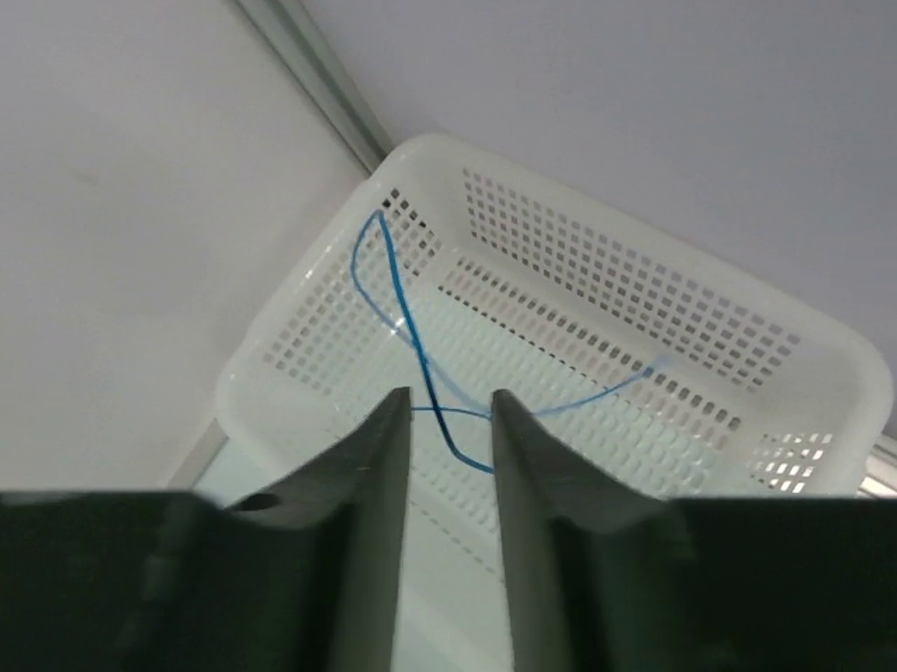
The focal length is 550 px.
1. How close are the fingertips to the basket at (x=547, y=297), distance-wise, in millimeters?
Roughly 304 mm.
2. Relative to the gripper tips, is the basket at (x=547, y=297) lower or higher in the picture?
Higher.
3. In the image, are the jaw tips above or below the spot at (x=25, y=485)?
Above.
